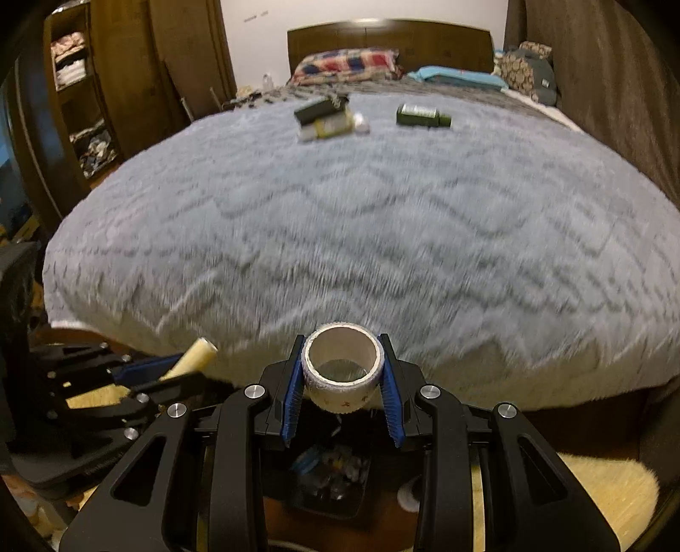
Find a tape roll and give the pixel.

<342, 367>

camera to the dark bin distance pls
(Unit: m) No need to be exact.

0.41 m.

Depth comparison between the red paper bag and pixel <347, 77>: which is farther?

Red paper bag not visible.

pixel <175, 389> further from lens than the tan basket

No tan basket visible.

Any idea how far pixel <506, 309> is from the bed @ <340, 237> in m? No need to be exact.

0.12 m.

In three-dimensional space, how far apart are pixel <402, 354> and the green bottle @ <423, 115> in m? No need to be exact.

0.33 m.

